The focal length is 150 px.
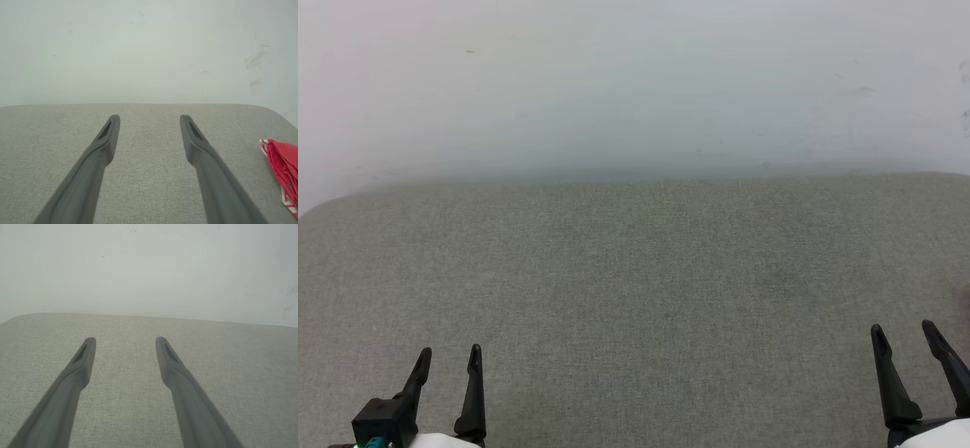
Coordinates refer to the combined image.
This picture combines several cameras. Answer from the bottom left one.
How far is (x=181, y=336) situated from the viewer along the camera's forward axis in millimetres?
413

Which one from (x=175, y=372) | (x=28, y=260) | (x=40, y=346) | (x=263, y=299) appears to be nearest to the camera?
(x=175, y=372)

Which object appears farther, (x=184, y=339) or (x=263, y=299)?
(x=263, y=299)

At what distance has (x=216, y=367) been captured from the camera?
0.322 m

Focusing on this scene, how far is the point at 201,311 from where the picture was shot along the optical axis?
2.373ft

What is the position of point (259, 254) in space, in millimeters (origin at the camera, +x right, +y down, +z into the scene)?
(433, -321, 617)

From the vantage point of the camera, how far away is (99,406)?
220 millimetres

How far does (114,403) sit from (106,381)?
0.143ft

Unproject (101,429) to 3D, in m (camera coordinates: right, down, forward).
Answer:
(-0.063, 0.123, 0.197)

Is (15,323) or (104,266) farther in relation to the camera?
(104,266)

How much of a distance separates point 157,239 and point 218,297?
36.0cm

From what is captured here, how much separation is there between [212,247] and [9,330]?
724 mm

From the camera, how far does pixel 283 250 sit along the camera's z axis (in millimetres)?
617

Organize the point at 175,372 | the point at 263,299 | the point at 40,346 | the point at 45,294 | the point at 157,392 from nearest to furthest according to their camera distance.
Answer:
the point at 175,372 < the point at 157,392 < the point at 40,346 < the point at 45,294 < the point at 263,299

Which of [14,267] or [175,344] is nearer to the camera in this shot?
[175,344]

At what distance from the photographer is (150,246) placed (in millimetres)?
555

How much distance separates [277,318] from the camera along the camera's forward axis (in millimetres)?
782

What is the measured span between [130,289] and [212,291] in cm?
35.1

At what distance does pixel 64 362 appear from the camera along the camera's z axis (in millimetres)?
278

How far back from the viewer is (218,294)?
27.10 inches

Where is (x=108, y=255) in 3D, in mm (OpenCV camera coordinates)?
(-152, -308, 552)

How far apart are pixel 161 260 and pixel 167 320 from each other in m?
0.255

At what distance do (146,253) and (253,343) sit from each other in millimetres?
456
